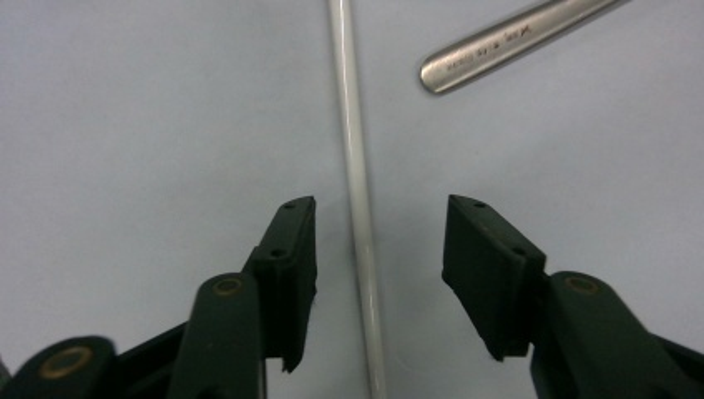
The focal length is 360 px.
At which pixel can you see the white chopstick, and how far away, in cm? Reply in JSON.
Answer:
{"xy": [359, 192], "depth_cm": 12.6}

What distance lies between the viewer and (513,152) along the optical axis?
4.98 inches

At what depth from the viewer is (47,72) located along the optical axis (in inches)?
4.76

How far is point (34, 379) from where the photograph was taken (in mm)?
50

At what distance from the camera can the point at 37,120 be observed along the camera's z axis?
0.402 ft

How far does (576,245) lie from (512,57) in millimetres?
71

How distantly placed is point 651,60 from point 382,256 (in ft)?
0.379

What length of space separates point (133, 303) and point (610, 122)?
0.182 m

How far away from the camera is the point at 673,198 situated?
0.424ft

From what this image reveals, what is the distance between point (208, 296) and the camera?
0.065 meters

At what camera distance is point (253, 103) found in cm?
12.3

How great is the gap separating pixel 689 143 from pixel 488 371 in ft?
0.358

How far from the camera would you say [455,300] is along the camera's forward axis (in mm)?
132

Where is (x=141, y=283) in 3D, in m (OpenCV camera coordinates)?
(-0.075, 0.030, 0.129)

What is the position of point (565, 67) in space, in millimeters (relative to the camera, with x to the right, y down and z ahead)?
(74, -46, 124)
